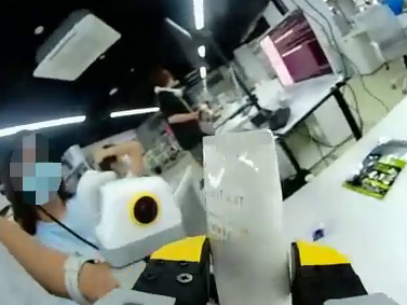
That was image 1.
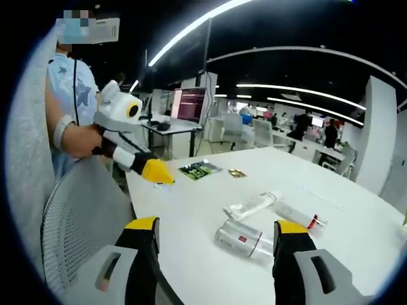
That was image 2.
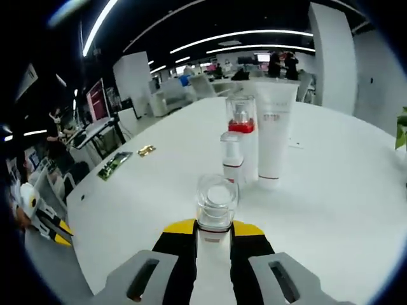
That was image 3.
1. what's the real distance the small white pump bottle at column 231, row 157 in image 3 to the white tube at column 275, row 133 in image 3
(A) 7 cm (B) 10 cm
A
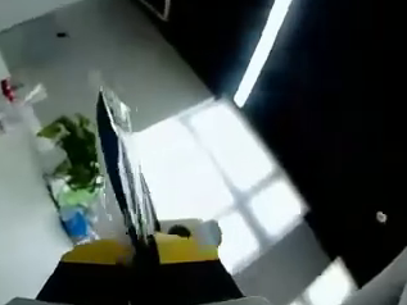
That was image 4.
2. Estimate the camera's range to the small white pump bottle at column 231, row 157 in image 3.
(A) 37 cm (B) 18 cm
B
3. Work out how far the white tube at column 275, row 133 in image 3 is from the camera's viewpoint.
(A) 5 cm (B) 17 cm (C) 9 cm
B
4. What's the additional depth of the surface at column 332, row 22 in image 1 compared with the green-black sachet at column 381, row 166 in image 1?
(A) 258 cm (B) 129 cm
A
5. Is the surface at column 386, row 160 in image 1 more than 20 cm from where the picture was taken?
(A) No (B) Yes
B
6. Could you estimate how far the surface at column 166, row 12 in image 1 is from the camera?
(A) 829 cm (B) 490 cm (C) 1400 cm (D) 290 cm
D
